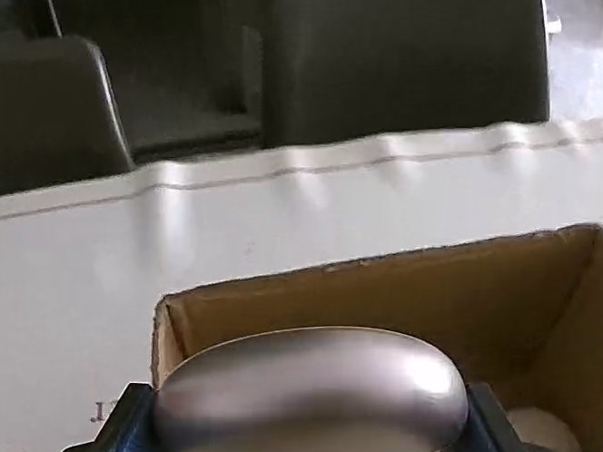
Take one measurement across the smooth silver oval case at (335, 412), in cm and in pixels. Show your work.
Actual span ~ 6.1 cm
Edges: (153, 412), (467, 412)
Span in pixels = 467 - 153 = 314 px
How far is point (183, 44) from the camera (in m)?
2.112
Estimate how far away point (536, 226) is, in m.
0.474
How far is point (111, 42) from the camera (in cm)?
218.1
